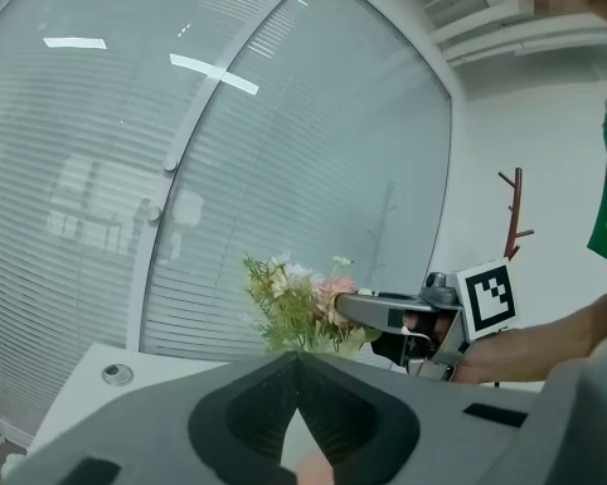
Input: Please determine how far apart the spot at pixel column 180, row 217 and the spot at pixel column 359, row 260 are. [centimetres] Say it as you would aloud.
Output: fifty-five centimetres
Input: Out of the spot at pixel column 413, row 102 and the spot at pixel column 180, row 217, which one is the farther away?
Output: the spot at pixel column 413, row 102
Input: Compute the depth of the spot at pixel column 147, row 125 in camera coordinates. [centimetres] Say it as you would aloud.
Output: thirty-one centimetres
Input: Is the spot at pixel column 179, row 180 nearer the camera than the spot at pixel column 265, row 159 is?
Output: yes
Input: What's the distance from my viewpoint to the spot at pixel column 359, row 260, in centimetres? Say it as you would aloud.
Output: sixty-four centimetres
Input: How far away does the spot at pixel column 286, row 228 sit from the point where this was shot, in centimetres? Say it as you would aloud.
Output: fifty centimetres
